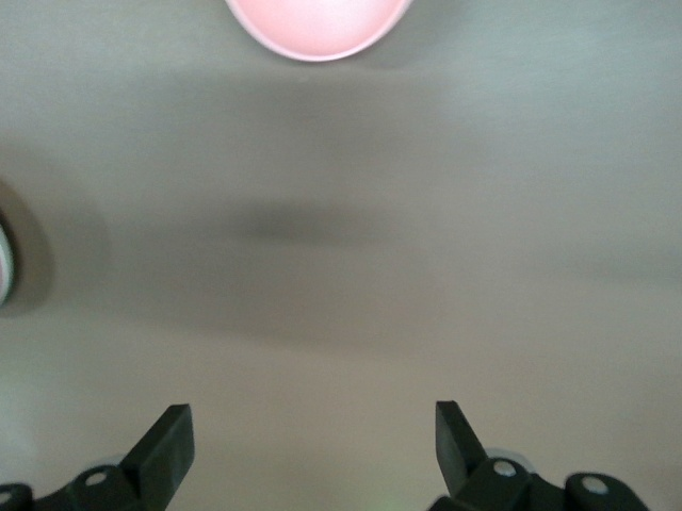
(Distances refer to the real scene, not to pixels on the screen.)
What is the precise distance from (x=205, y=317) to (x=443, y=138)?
12.33 inches

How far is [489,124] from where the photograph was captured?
1.091 feet

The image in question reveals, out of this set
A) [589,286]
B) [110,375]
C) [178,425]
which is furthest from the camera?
[110,375]

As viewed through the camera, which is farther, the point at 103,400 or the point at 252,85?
the point at 103,400

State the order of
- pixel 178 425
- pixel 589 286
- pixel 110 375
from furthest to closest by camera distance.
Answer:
pixel 110 375
pixel 589 286
pixel 178 425

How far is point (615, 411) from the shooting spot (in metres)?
0.418

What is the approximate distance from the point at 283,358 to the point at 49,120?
336mm

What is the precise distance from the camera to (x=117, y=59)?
363 millimetres

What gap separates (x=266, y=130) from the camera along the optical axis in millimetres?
366

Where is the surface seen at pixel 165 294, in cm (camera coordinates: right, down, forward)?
(-19.8, 4.1, 45.6)

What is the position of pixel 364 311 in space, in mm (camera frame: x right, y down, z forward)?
(22, 55, 420)

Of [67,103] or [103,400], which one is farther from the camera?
[103,400]

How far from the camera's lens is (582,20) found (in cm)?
29.5

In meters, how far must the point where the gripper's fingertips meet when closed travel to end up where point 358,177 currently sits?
0.244

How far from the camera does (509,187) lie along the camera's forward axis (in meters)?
0.349

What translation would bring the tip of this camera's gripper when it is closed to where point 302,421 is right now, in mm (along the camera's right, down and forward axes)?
(-39, 138, 331)

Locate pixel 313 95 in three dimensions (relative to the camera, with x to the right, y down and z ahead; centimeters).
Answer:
(-2.5, -13.7, 34.7)

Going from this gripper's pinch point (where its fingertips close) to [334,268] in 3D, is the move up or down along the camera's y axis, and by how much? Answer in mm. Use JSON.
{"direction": "up", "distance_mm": 48}

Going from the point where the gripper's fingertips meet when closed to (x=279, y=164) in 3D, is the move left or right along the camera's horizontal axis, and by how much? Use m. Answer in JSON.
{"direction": "left", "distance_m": 0.047}

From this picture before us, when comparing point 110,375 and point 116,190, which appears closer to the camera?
point 116,190

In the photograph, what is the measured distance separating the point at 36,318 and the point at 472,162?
533 millimetres

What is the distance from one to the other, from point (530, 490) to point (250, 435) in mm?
484

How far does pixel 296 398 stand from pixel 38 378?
0.355m

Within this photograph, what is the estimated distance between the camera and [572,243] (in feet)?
1.175

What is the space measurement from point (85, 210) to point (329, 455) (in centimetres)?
39.7

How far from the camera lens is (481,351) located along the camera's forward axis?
41.6 cm

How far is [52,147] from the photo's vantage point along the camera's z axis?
1.339 ft
